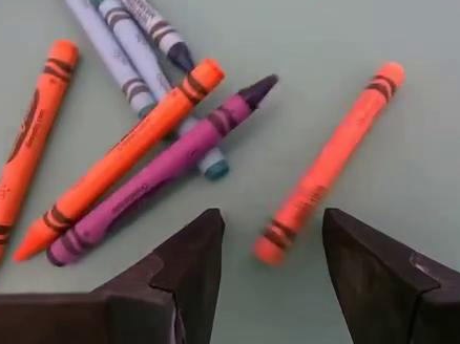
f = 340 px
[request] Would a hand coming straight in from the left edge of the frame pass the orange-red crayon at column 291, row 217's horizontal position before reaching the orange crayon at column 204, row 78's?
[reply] no
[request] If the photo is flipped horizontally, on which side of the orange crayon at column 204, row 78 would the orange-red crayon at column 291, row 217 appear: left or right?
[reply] left
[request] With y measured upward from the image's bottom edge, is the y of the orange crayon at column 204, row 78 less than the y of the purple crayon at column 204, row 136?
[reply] no
